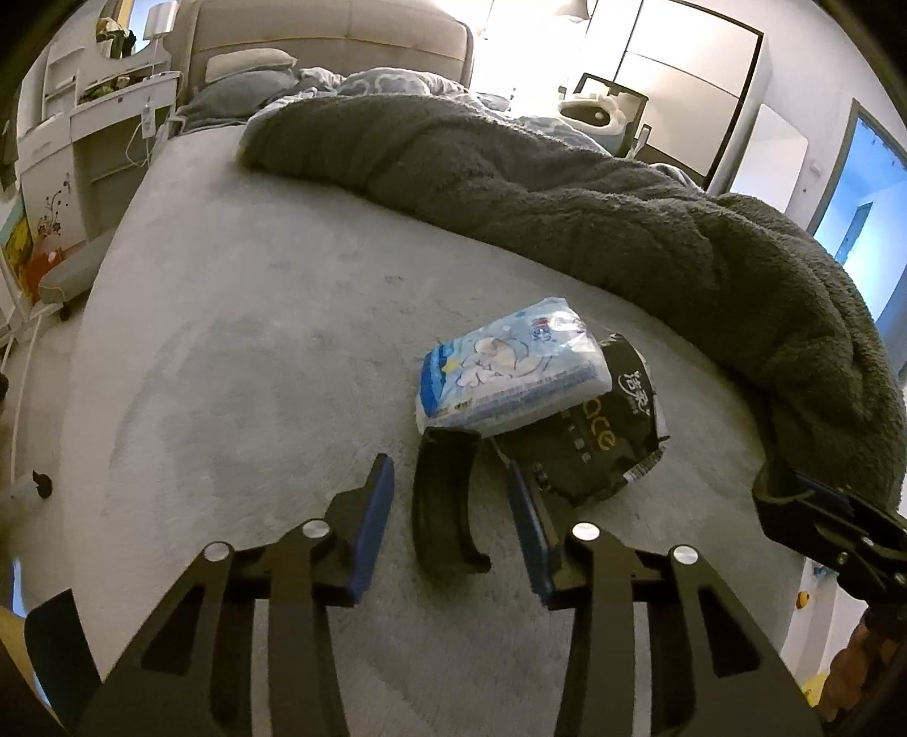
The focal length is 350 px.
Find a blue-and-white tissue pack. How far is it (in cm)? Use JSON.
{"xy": [510, 369], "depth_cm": 12.9}
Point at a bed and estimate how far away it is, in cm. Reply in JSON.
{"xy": [226, 339], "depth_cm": 15.5}
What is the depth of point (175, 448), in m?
0.110
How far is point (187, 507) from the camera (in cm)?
9.7
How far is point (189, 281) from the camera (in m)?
0.180
